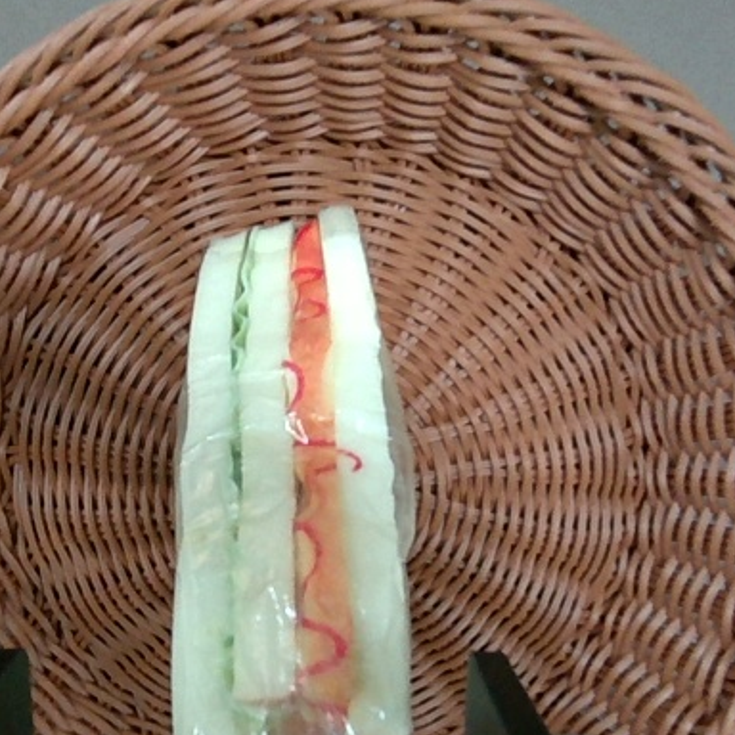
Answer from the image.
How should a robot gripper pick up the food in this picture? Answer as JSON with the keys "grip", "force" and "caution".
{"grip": "close the fingers on the two outer sides", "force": "gentle", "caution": "it is soft, so avoid squashing it or tearing the plastic"}
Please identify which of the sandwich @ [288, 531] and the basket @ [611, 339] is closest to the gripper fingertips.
The sandwich
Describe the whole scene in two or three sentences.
A sandwich in clear plastic, with white bread and green and orange-red fillings, lies in a round brown woven basket. The dark tips of a gripper show at the bottom left and bottom right, and a bit of plain grey surface is visible beyond the basket's rim.
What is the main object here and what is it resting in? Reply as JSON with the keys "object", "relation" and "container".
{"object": "sandwich", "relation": "in", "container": "wicker basket"}
